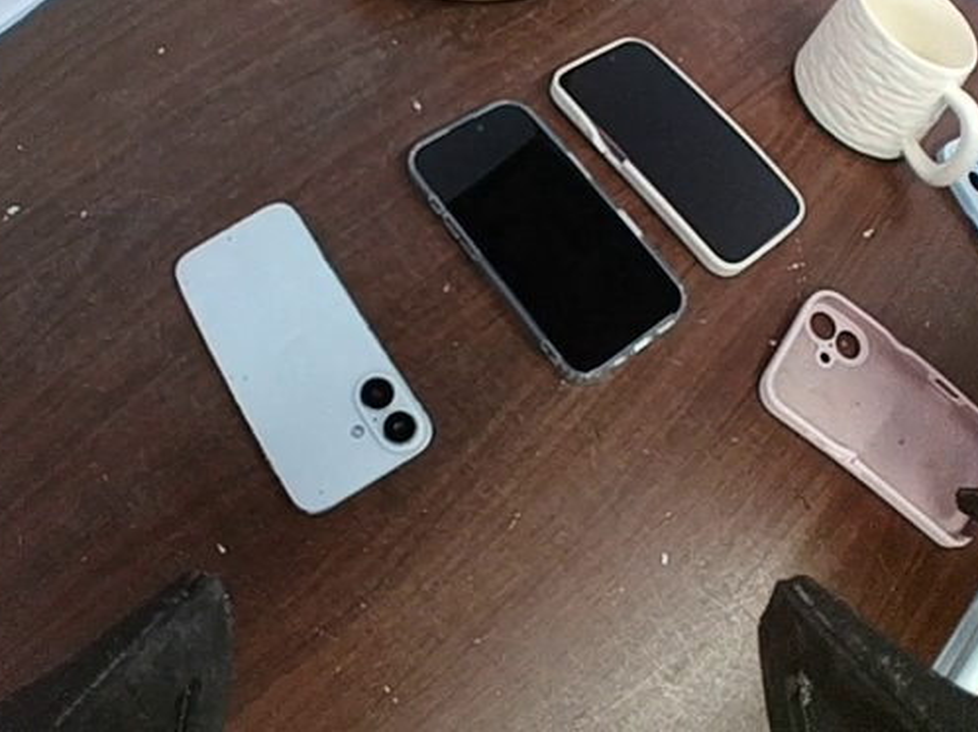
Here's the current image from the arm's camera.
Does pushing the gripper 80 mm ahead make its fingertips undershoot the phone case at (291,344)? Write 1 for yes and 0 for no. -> 1
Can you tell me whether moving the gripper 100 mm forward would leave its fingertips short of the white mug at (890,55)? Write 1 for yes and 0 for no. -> 1
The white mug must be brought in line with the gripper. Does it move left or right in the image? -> left
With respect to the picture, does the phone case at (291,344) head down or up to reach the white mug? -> up
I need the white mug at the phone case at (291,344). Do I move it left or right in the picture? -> left
